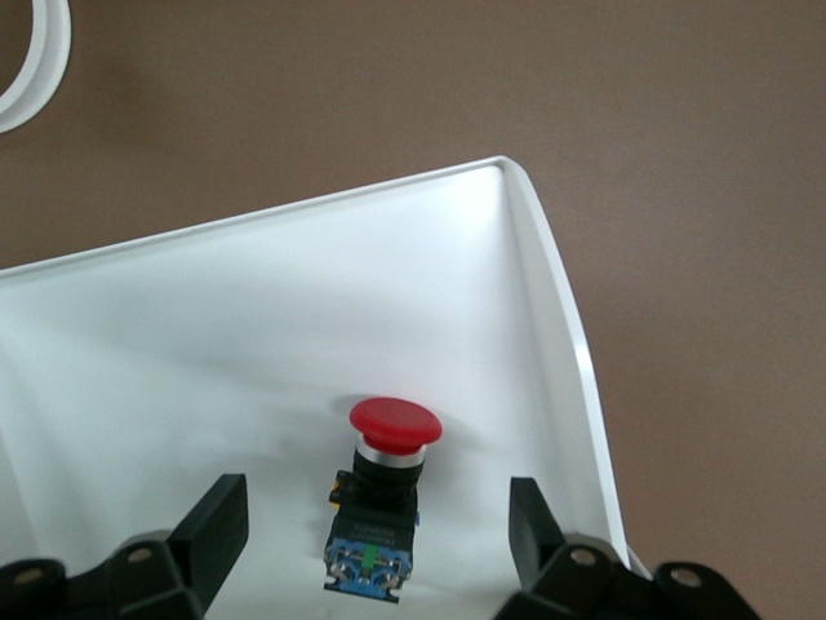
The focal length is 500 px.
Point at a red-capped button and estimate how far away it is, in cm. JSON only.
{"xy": [394, 425], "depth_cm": 20.2}
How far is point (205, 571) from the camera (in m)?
0.122
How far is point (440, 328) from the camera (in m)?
0.226
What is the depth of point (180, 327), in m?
0.227
